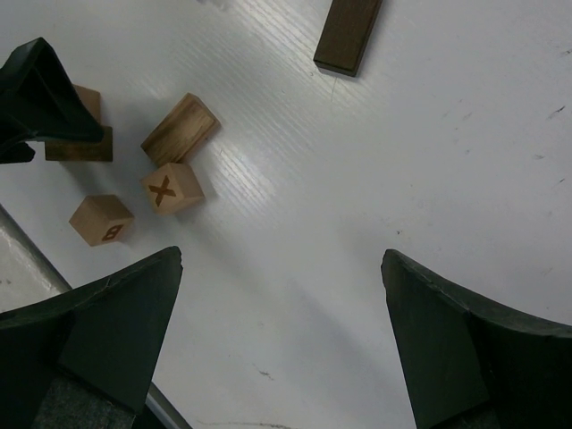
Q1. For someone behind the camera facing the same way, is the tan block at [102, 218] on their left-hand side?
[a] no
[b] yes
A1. [b] yes

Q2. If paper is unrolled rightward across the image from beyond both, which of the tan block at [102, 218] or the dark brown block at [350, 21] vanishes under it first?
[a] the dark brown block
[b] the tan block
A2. [b] the tan block

